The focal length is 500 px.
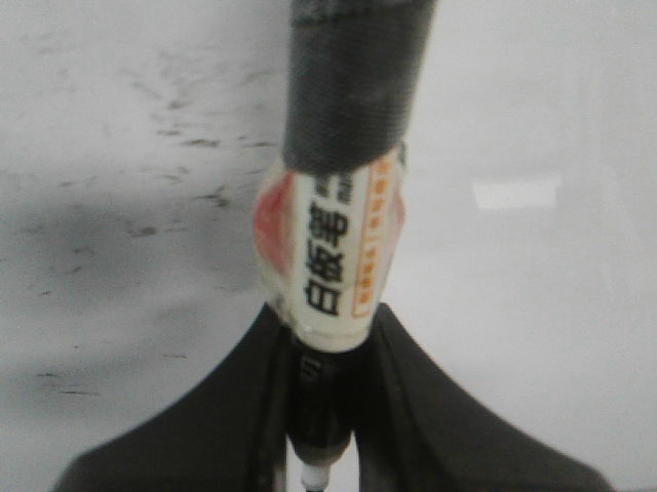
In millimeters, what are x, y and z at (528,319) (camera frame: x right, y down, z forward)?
(70, 34, 179)

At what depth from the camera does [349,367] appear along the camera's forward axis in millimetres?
98

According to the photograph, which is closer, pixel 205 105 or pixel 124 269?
pixel 205 105

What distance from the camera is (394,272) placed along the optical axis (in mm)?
160

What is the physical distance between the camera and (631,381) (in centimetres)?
20.7

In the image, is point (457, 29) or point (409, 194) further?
point (409, 194)

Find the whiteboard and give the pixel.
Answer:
[534,123]

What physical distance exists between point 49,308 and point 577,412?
0.703ft

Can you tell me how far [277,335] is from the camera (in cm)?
9.6

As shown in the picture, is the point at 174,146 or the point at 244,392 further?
the point at 174,146

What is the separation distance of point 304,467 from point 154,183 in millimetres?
80

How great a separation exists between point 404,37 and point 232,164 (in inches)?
2.84

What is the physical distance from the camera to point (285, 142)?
8.1cm

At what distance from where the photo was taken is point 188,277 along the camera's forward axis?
158 millimetres

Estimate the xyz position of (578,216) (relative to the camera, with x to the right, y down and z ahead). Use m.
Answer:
(0.073, -0.002, 0.148)

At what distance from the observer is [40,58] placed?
0.364 feet

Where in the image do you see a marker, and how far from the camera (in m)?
(334, 247), 0.082 m

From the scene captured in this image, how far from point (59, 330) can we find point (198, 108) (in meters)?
0.102

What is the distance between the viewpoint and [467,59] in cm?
11.5
